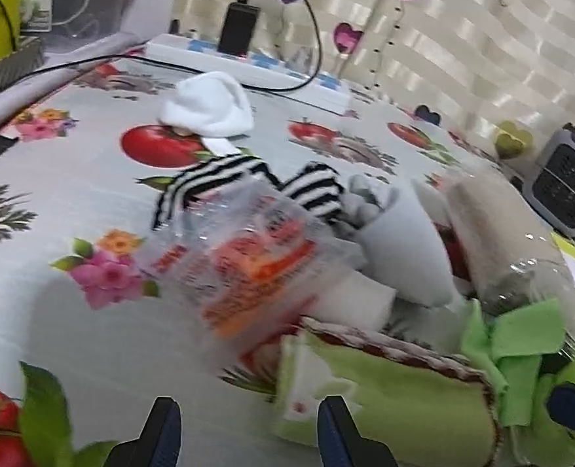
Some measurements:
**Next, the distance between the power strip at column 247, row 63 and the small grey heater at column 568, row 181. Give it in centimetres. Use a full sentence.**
The direct distance between the power strip at column 247, row 63 and the small grey heater at column 568, row 181 works out to 46 cm.

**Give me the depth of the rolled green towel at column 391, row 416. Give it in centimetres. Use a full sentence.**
The estimated depth of the rolled green towel at column 391, row 416 from the camera is 15 cm.

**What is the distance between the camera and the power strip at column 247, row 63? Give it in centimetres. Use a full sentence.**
The z-distance from the camera to the power strip at column 247, row 63 is 45 cm.

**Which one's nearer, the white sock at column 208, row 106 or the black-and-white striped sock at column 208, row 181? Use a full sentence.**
In the depth comparison of the white sock at column 208, row 106 and the black-and-white striped sock at column 208, row 181, the closer one is the black-and-white striped sock.

